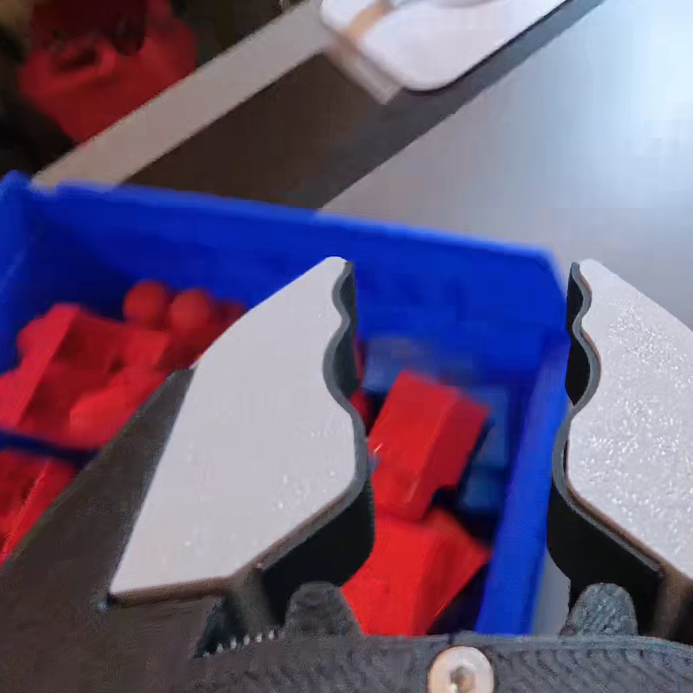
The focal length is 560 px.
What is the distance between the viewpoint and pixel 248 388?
0.094m

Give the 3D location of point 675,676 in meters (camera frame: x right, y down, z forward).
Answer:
(0.030, 0.030, 0.048)

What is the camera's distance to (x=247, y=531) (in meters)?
0.073

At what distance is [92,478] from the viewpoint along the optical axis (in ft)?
0.274

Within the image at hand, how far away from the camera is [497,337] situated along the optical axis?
26.2 centimetres

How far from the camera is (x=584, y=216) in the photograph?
0.303 metres

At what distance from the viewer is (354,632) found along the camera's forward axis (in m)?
0.062

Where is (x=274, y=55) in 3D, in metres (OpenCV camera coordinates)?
(-0.053, -0.239, 0.457)

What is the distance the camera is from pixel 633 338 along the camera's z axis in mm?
90

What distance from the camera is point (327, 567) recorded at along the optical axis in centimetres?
7.6

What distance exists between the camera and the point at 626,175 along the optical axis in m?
0.303
